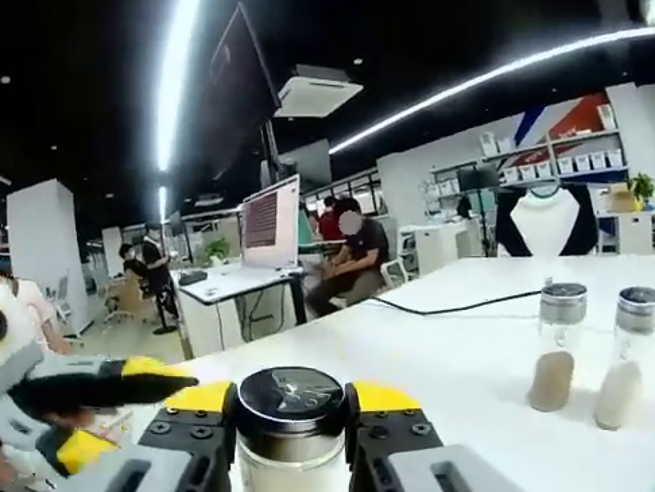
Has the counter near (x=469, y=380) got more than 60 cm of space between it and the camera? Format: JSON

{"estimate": false}

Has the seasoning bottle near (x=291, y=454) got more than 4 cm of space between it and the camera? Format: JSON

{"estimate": true}

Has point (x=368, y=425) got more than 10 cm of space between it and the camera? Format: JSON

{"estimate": false}

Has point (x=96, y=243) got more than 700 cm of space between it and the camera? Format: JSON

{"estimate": false}

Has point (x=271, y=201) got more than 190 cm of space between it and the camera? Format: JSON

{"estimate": false}

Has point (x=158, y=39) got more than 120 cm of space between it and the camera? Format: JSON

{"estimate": true}

